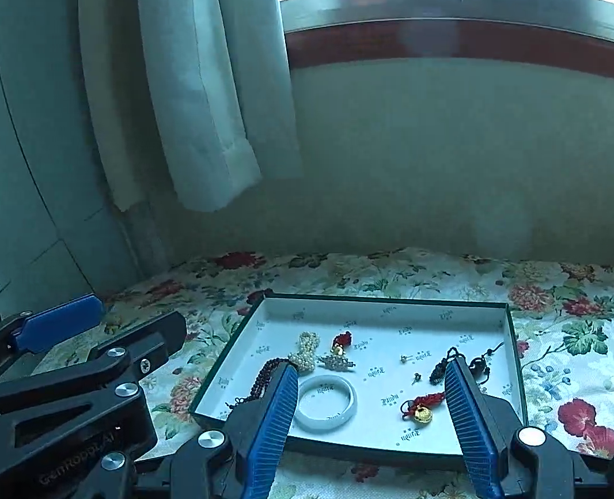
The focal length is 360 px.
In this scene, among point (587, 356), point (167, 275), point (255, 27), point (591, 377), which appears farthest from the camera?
point (167, 275)

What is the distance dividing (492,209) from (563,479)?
627 mm

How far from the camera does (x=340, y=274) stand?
1.944 feet

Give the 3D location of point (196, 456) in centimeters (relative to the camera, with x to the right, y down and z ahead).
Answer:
(-2.8, 4.6, 6.9)

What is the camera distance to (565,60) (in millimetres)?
414

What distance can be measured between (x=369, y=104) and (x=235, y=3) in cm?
29.5

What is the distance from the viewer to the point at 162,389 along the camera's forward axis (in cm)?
41.1

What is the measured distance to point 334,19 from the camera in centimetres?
63.4

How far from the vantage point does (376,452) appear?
256 mm

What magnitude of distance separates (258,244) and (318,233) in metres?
0.143

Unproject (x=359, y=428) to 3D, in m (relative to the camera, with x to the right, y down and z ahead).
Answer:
(0.047, 0.177, 0.314)

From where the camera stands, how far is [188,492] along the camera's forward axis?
5.7cm

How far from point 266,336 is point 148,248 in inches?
23.23

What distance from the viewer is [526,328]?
1.244 feet

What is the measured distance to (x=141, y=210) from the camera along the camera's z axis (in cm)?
85.3

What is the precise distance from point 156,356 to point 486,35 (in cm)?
61.6

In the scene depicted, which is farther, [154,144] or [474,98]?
[154,144]

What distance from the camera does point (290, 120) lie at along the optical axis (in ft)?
1.875

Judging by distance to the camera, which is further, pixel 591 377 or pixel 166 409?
pixel 166 409

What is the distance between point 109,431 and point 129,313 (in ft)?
1.928

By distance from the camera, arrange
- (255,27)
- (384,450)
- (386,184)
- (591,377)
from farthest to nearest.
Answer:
(386,184) > (255,27) > (591,377) > (384,450)

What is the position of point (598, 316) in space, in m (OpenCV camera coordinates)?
(0.405, 0.087, 0.364)

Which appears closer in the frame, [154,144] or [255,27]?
[255,27]
